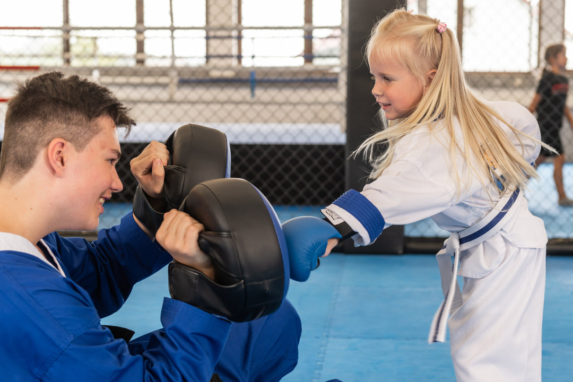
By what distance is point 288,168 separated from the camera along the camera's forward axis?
4.05 metres

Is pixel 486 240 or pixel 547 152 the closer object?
pixel 486 240

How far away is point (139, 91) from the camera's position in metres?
6.74

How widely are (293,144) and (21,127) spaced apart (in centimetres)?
319

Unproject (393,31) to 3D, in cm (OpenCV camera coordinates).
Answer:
(25, -37, 126)

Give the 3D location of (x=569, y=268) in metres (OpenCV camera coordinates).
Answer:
(1.39, 0.38, 2.69)

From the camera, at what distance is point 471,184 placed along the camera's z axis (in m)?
1.11

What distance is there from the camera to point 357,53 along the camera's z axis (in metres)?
2.74

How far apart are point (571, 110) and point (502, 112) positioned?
240 inches

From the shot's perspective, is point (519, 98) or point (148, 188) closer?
point (148, 188)

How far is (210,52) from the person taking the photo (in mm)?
6809

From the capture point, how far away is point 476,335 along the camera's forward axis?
121cm

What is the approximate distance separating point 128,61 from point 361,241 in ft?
22.5

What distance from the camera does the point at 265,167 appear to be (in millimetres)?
4012

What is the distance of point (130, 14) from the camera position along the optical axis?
700cm

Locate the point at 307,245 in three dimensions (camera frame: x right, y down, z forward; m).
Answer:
(0.04, 0.09, 0.89)

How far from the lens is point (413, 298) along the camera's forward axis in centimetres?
228

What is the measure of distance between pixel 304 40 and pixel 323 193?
347 centimetres

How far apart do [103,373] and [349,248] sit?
2.31 m

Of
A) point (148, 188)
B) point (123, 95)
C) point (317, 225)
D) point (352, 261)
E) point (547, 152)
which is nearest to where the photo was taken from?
point (317, 225)

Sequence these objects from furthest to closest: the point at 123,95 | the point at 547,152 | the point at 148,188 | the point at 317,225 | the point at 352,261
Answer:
1. the point at 123,95
2. the point at 547,152
3. the point at 352,261
4. the point at 148,188
5. the point at 317,225

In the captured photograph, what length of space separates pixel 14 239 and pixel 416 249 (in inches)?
96.0
